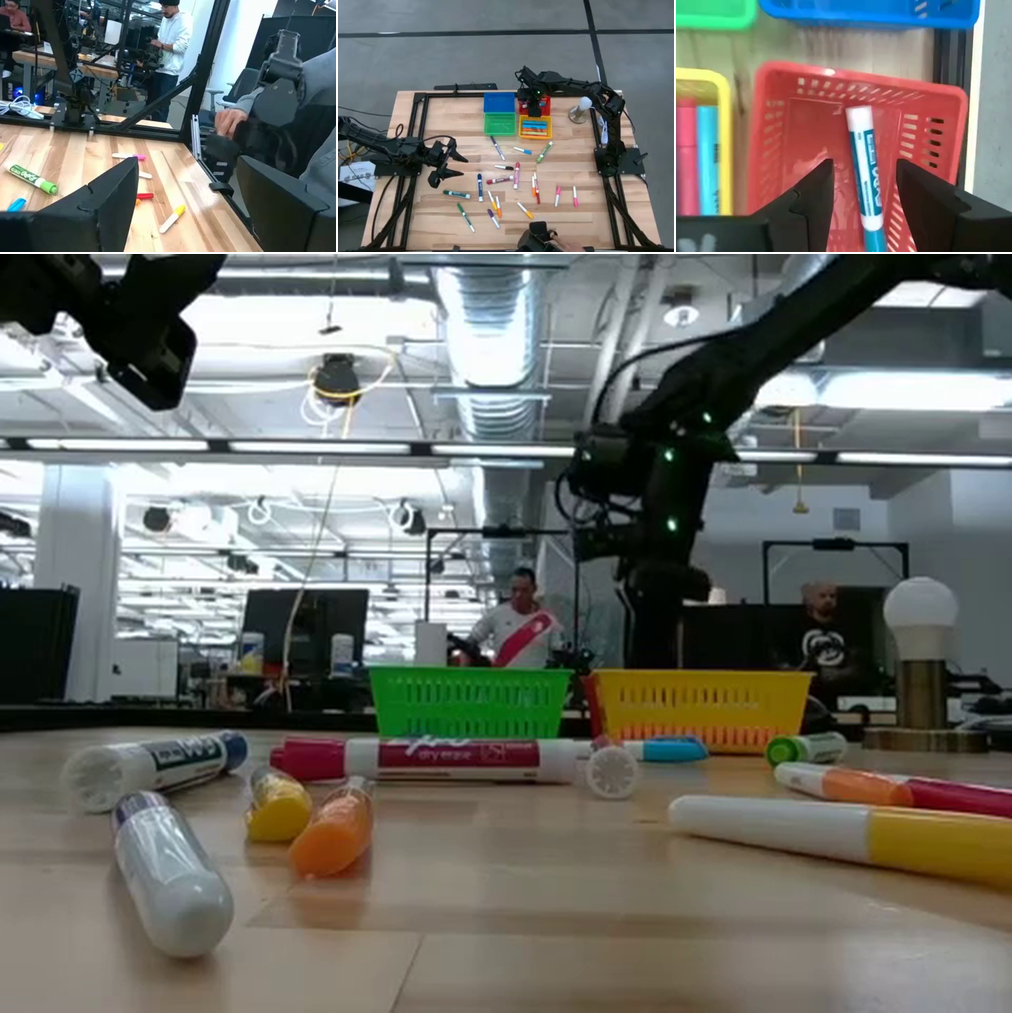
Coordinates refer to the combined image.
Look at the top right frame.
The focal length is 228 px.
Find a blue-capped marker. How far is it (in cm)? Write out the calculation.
Location: (865, 174)
Edge pixels: (855, 180), (878, 178)
Apparent size = sqrt((878 - 855)^2 + (180 - 178)^2) = 23 px
Physical size ≈ 1.6 cm
Depth = focal length * physical size / apparent size = 228 * 1.6 / 23 = 15.9 cm
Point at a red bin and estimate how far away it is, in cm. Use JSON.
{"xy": [786, 105], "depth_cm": 15.5}
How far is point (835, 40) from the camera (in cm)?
16.3
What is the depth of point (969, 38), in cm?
16.5
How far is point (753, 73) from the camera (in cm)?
15.5
